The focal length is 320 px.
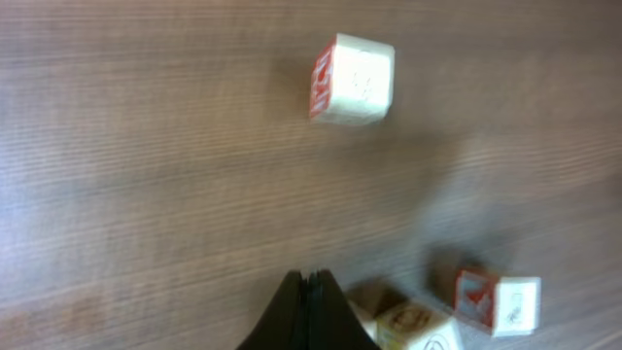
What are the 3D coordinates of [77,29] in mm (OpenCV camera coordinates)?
(-100, -62, 134)

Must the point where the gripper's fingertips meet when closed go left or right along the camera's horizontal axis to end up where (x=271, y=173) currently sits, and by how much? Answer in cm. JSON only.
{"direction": "left", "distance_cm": 1.9}

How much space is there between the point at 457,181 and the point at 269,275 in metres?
0.126

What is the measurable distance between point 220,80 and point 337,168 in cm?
7.4

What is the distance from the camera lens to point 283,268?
0.159 m

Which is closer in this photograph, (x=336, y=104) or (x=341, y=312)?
(x=341, y=312)

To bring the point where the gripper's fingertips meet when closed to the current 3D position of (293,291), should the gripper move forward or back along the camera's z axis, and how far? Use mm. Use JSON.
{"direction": "back", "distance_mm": 19}

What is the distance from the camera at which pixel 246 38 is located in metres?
0.156

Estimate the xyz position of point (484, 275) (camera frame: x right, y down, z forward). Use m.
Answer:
(0.098, 0.057, 0.177)

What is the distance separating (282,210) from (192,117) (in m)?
0.062

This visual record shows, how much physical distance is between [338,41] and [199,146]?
0.260 ft

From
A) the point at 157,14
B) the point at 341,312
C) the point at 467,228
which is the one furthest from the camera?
the point at 467,228

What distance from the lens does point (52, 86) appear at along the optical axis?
0.428 ft

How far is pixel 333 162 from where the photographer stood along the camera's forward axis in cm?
16.9

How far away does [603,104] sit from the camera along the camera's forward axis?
0.240 m

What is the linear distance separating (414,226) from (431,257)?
0.89 inches

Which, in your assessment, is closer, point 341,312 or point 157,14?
point 341,312

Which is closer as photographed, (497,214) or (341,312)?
(341,312)

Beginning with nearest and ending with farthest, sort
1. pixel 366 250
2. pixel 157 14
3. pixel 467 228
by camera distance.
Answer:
pixel 157 14, pixel 366 250, pixel 467 228

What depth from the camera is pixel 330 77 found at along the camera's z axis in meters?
0.139

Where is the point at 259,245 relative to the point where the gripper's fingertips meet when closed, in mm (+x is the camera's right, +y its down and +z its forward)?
(-24, 1, 60)

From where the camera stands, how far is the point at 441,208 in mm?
190

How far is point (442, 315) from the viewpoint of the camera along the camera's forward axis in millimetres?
156

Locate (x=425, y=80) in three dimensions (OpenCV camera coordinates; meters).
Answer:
(0.068, -0.057, 0.189)

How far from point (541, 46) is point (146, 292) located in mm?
289

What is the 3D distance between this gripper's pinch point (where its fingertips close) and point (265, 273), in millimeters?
66

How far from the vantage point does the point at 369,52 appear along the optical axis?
0.470 feet
